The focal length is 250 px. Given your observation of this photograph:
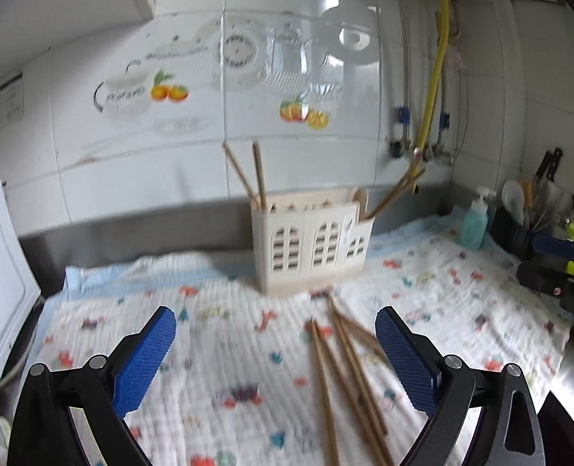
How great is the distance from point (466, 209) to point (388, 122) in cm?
35.6

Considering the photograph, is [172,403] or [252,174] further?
[252,174]

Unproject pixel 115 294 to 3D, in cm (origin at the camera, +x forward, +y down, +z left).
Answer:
(35.3, 10.7, 29.7)

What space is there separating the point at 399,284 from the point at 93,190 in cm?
58.1

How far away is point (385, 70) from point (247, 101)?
0.323 metres

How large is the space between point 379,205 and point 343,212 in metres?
0.075

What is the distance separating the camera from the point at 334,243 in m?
0.375

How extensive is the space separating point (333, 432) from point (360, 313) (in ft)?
0.624

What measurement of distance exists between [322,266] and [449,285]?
0.258 m

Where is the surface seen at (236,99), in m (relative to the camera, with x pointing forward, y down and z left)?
(0.384, -0.231, 0.085)

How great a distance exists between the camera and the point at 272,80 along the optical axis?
38.9cm

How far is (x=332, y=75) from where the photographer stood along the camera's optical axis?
1.368 feet

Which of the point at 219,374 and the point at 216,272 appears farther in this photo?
the point at 216,272

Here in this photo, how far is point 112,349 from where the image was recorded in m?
0.254

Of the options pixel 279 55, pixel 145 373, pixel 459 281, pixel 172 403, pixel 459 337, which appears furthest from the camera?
pixel 459 281

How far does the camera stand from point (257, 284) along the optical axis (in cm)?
40.7

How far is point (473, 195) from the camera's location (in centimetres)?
57.5

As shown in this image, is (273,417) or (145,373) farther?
(273,417)

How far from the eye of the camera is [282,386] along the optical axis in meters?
0.242

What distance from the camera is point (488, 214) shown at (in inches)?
20.29

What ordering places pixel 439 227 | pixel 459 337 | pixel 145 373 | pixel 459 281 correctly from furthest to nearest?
1. pixel 439 227
2. pixel 459 281
3. pixel 459 337
4. pixel 145 373

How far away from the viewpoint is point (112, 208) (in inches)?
15.03

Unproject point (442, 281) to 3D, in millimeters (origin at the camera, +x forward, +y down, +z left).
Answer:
(407, 91, -299)
